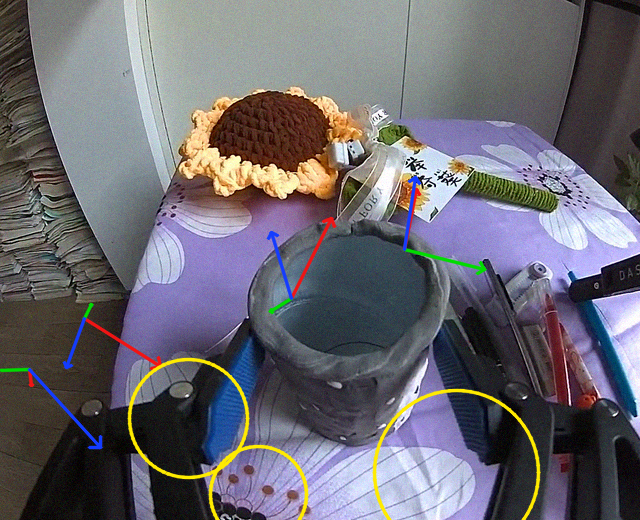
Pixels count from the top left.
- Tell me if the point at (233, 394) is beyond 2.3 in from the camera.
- yes
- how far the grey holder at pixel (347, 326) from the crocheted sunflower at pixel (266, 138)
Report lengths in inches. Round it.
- 8 in
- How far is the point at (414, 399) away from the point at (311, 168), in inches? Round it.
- 9 in
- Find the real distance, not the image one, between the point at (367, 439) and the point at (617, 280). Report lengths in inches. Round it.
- 7 in
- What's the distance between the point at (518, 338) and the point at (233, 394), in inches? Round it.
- 7 in
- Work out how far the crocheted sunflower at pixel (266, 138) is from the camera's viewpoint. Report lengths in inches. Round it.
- 12 in
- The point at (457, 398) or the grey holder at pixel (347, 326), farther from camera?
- the grey holder at pixel (347, 326)
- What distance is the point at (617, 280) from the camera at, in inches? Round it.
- 5 in
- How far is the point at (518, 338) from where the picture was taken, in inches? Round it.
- 7 in
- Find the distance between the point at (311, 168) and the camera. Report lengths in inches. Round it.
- 12 in
